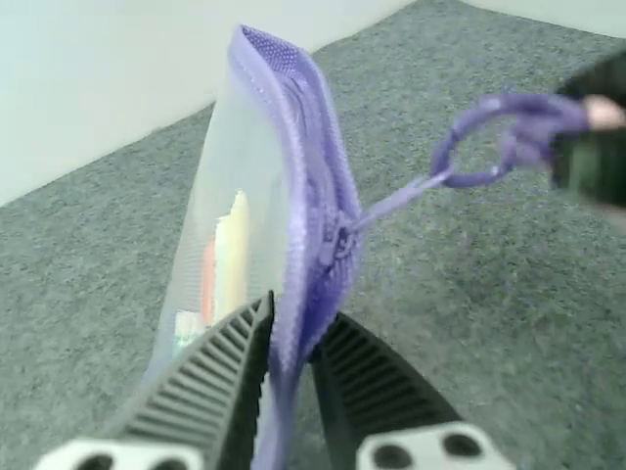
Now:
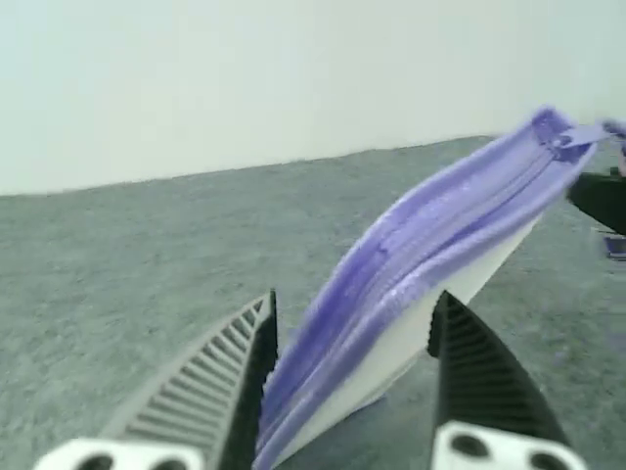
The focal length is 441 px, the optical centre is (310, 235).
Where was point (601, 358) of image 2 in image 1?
[501, 232]
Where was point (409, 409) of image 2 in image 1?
hidden
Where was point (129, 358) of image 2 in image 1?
[18, 427]
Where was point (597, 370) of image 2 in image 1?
[500, 245]
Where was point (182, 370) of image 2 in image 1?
on the gripper
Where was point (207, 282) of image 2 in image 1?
[85, 307]
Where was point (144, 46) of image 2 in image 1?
out of view
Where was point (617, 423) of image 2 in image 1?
[531, 291]
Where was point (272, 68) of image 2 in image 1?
[74, 37]
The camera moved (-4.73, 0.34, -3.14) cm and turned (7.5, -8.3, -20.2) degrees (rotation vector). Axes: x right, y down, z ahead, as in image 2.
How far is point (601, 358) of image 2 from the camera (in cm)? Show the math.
Same point in image 1: (501, 232)
Lens distortion: small
Without the rotation = (501, 232) rotated by (-7.5, 8.3, 20.2) degrees = (563, 376)
Disparity in x = 563 - 601 = -38 px
Pixels from centre = 563 - 310 = 253 px
Depth = (focal length * move right - pixels from centre * move ahead) / disparity = (441 * (-4.73) - 253 * (-3.14)) / (-38) = (-2085.93 - (-794.42)) / (-38) = -1291.51 / (-38) = 34.0 cm
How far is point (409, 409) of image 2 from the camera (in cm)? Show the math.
Same point in image 1: hidden, so can't triangulate
Estimated depth: about 29.5 cm
